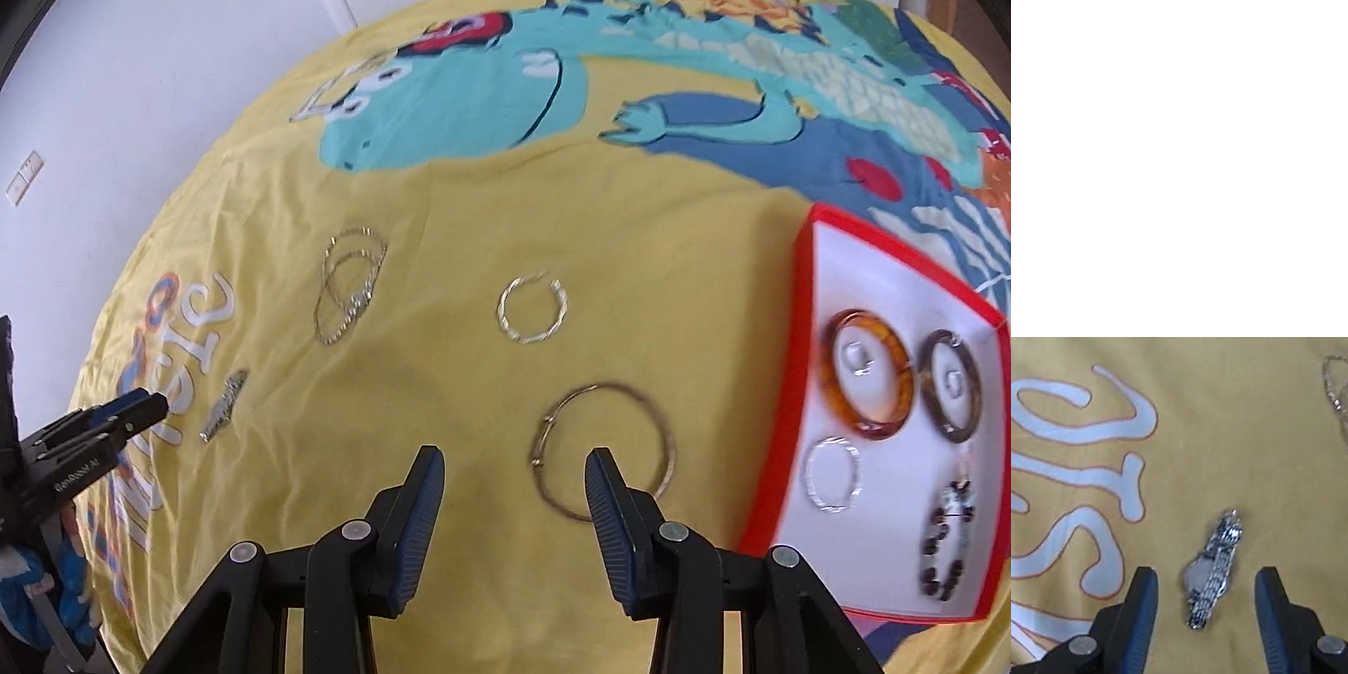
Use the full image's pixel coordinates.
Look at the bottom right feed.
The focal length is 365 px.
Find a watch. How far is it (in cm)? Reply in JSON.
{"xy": [1214, 568], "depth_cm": 18.3}
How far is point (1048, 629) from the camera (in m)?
0.15
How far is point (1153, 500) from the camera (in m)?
0.20
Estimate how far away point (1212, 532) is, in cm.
19.2
